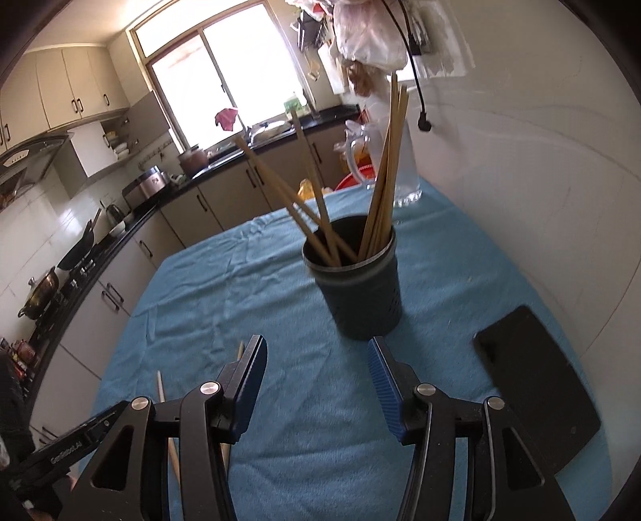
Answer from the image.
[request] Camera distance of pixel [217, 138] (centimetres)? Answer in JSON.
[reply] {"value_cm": 170.7}
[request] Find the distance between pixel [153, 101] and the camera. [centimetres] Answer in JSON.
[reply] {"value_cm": 130.2}
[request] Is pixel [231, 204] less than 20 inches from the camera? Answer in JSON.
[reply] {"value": false}
